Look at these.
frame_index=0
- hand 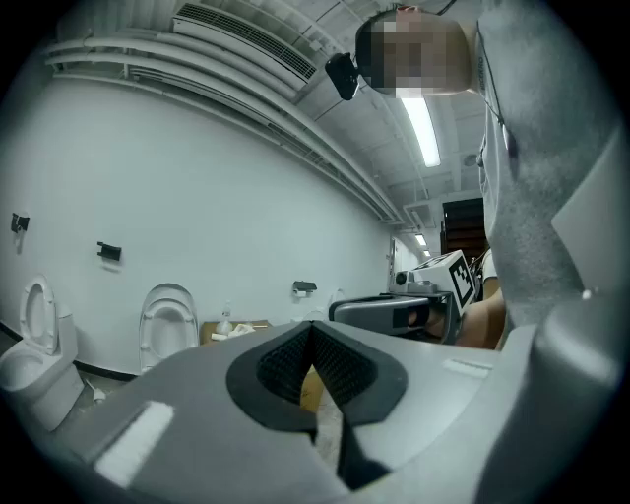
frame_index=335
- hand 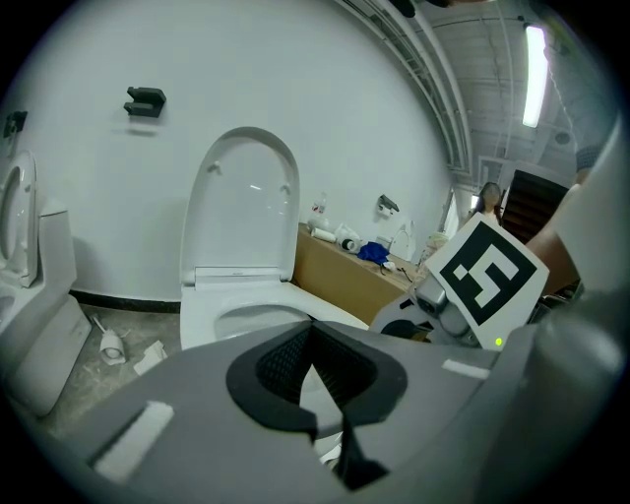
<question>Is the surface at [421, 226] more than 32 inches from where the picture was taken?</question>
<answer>Yep.</answer>
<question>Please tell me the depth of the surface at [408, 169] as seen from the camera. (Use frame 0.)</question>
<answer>It's 64.4 inches away.</answer>
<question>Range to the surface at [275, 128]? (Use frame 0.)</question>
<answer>48.2 inches from the camera.</answer>
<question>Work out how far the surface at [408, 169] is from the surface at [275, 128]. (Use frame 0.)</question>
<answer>66.8 inches or so.</answer>
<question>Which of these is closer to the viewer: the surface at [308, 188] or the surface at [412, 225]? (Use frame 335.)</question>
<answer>The nearer one is the surface at [308, 188].</answer>
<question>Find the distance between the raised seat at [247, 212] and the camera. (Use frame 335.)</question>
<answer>Roughly 18.1 inches.</answer>
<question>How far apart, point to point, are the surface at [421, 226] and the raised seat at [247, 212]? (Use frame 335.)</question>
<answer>It comes to 85.4 inches.</answer>
